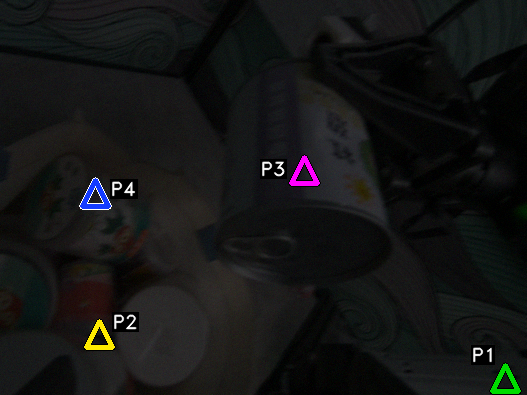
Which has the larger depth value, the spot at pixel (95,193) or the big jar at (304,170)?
The spot at pixel (95,193).

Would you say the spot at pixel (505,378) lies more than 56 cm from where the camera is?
Nope.

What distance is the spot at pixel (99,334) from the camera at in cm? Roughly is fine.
22 cm.

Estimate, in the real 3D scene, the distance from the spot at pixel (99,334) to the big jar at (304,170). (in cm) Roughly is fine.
24 cm.

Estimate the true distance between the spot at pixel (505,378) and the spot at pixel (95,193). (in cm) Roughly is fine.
46 cm.

